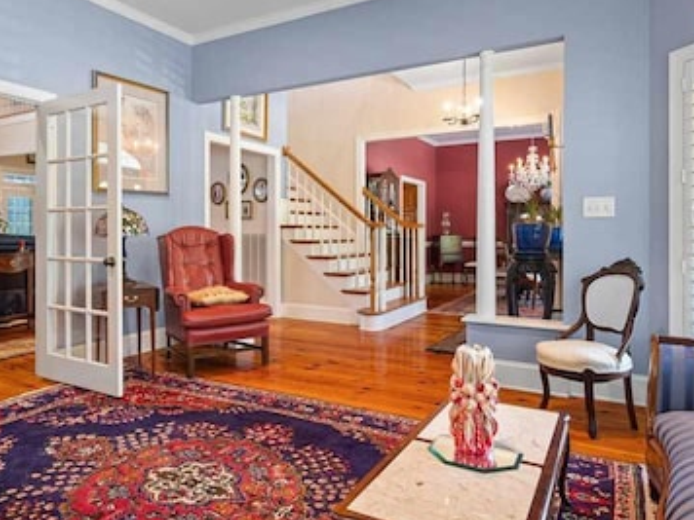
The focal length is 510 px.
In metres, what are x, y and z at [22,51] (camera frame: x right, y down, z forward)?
(-2.33, -1.49, 3.37)

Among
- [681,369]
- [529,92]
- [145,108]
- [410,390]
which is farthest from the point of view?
[529,92]

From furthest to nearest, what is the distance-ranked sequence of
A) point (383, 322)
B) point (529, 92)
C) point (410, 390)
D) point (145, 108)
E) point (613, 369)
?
1. point (529, 92)
2. point (383, 322)
3. point (145, 108)
4. point (410, 390)
5. point (613, 369)

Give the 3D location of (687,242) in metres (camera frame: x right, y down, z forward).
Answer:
(1.90, -0.11, 3.03)

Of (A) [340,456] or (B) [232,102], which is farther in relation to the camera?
(B) [232,102]

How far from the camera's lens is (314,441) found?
8.59ft

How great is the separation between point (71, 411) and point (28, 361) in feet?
4.67

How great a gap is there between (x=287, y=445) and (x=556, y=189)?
5319 millimetres

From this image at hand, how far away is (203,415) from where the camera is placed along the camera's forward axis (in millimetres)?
2911

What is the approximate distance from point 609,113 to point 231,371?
10.4 ft

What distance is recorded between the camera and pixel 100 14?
3.89 m

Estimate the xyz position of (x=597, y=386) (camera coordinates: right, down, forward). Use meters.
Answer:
(1.60, 0.80, 3.49)

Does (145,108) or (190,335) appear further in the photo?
(145,108)

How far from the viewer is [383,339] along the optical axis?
16.5 feet

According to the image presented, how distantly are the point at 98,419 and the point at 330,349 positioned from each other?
219 centimetres

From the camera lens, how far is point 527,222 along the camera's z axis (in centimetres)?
452

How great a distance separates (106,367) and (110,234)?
33.7 inches

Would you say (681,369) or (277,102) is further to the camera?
(277,102)

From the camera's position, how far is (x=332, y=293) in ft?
19.9

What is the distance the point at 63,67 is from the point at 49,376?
231 cm

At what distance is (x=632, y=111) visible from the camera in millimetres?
3256

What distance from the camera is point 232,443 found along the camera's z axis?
8.42ft

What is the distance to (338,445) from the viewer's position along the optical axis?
8.47 feet
